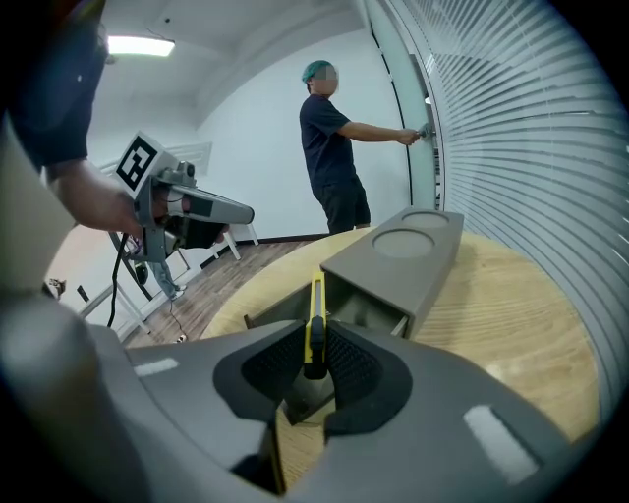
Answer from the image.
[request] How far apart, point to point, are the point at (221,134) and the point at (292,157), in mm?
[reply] My estimate is 1351 mm.
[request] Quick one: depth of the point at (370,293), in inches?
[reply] Close to 4.5 in.
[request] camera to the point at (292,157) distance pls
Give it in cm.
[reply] It's about 155.8 cm away.
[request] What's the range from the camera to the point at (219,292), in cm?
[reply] I'd estimate 151.4 cm.
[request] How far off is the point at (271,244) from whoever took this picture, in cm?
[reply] 239.1 cm, roughly.
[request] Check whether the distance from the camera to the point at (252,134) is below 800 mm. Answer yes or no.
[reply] No
